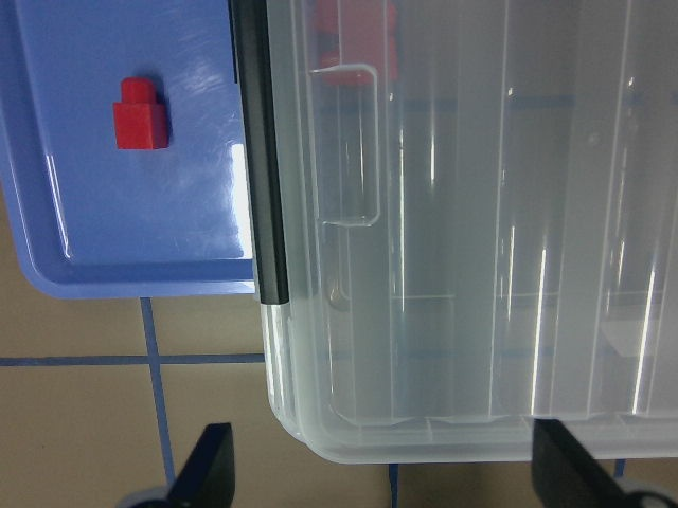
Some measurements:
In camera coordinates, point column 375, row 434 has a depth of 318 millimeters.
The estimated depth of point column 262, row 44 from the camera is 246 millimeters.
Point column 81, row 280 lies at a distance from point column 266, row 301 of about 256 millimeters.
